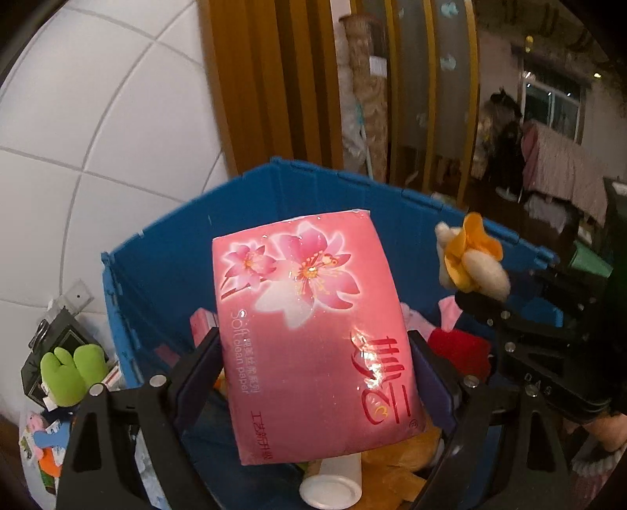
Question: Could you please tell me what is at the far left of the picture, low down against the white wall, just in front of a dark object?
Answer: A green plush toy

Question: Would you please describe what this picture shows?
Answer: A black gripper holds a pink, flower-printed package over a blue container of toys and other items, with a white wall on the left and a cluttered room behind.

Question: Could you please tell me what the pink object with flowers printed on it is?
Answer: A pack of soft tissues

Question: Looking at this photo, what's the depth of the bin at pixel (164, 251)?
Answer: The z-distance from the camera to the bin at pixel (164, 251) is 15.2 inches.

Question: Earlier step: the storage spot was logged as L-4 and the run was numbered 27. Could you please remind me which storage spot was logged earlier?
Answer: The storage spot was logged as L-4.

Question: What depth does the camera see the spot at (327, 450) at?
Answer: Relative to the camera, the spot at (327, 450) sits at a depth of 3.0 inches.

